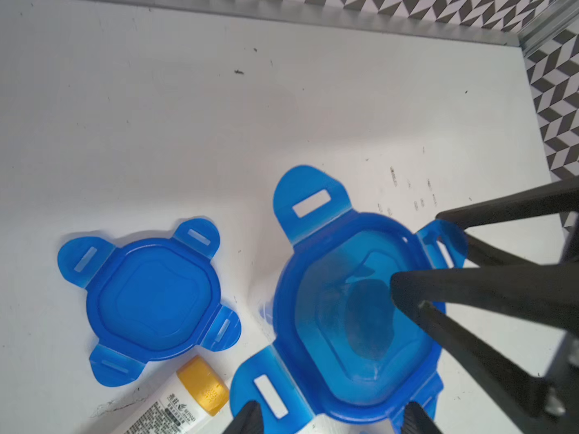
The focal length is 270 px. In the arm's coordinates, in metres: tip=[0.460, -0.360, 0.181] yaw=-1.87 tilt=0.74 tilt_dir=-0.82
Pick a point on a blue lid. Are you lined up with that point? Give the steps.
Blue lid: pixel (155, 311)
Going straight down, the gripper lands at: (302, 394)
Offset right in the picture ≈ -0.070 m
Offset up in the picture ≈ 0.028 m
Picture right, in the arm's axes = (cos(yaw), sin(yaw)) = (cos(-1.87), sin(-1.87)) = (-0.295, -0.956)
Picture up, in the arm's axes = (-sin(yaw), cos(yaw)) = (0.956, -0.295)
Move = offset right × picture right + offset up × picture up = -0.070 × (-0.295, -0.956) + 0.028 × (0.956, -0.295) = (0.047, 0.059) m
Goal = tip + move = (0.460, -0.360) + (0.047, 0.059) = (0.507, -0.301) m
Distance to move = √(0.047² + 0.059²) = 0.075 m
Lined up (within 0.02 m)? 0.075 ≥ 0.02, so no
